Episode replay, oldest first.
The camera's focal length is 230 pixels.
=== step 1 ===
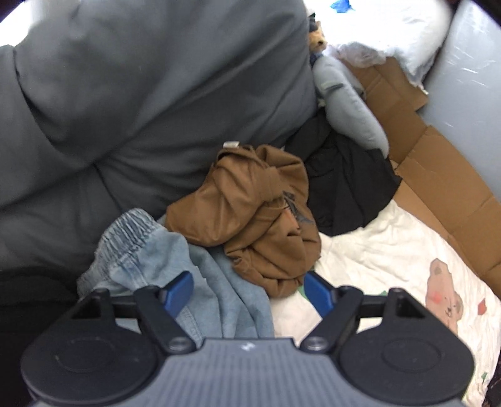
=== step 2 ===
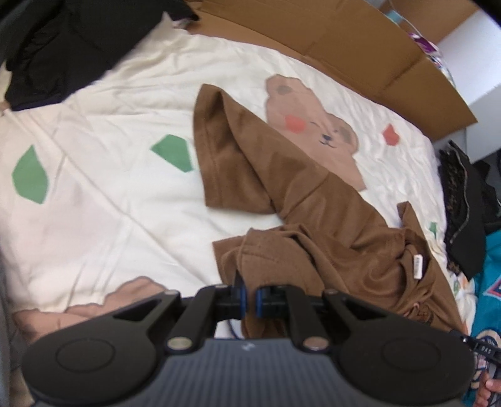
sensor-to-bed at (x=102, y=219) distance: 22 cm
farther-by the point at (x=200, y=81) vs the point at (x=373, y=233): 4 cm
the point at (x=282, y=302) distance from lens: 10 cm
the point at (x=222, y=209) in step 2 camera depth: 27 cm
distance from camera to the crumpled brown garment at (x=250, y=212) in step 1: 28 cm
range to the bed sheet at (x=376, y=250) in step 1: 45 cm
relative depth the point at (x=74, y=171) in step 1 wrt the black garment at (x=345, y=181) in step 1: -20 cm
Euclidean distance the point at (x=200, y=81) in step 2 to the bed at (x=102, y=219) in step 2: 24 cm
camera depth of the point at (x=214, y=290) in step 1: 30 cm
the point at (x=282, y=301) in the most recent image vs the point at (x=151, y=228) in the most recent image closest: the point at (x=282, y=301) in the most recent image
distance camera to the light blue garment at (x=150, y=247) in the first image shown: 25 cm
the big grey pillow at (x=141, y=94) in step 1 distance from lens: 25 cm
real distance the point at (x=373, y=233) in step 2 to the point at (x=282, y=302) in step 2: 22 cm
